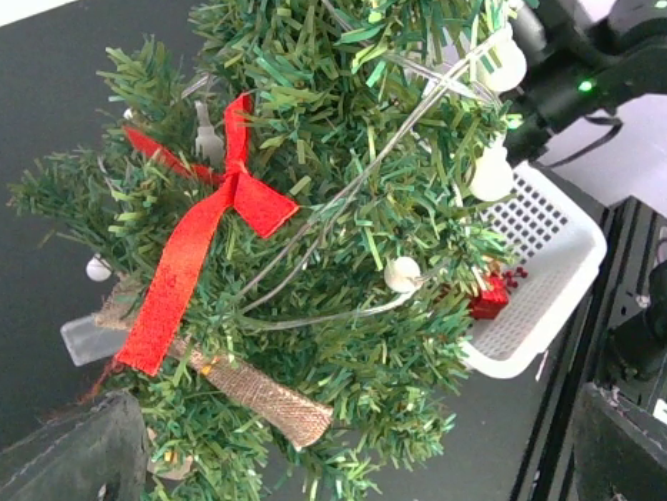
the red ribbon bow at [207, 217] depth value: 0.164m
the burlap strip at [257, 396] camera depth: 0.213m
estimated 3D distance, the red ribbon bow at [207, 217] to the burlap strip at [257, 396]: 0.081m
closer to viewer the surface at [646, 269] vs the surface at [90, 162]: the surface at [90, 162]
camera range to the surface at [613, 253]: 0.754m
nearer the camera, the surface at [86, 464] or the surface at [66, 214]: the surface at [86, 464]
